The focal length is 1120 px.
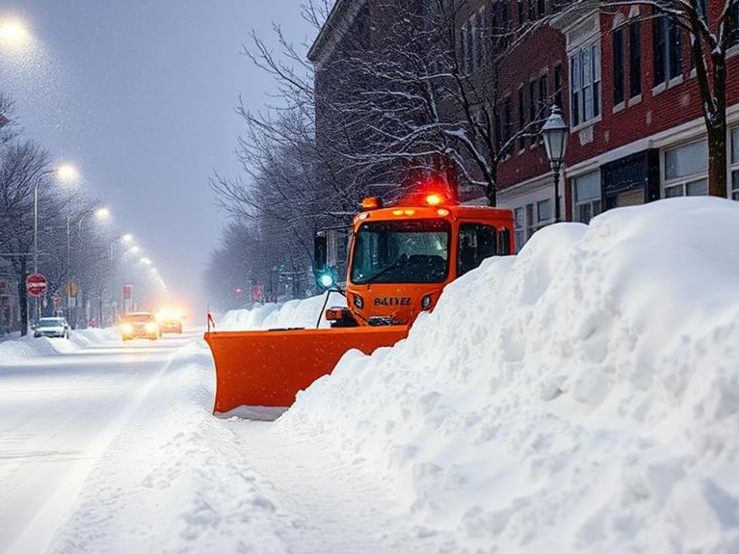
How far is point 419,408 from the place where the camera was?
8.63 metres

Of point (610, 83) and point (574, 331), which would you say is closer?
point (574, 331)

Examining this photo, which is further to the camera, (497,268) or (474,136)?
(474,136)

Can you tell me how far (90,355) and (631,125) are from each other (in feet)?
68.9

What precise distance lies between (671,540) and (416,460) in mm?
3018

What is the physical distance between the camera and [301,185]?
3966 cm

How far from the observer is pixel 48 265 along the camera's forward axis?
2842 inches

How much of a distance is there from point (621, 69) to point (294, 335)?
17.2m

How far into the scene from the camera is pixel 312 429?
11378mm

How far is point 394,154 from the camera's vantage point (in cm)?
2553

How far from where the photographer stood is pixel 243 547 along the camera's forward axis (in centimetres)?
595

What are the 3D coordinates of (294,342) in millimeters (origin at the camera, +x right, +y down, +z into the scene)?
(-919, 801, 13728)

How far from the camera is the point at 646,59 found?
1014 inches

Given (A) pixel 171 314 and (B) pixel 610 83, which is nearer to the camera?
(B) pixel 610 83

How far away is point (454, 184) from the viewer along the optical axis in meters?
28.0

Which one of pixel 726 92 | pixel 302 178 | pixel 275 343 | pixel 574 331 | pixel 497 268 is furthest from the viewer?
pixel 302 178

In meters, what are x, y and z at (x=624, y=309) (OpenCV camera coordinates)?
(1.55, 0.20, 6.89)

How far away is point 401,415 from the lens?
9036 mm

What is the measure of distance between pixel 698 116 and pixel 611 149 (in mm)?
5789

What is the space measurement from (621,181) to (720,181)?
12.7 metres

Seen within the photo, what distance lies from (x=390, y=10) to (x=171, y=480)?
2050 cm

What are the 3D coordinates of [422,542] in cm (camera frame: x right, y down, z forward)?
(30, 151, 642)

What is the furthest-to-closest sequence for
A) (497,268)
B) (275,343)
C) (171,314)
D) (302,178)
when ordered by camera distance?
(171,314)
(302,178)
(275,343)
(497,268)
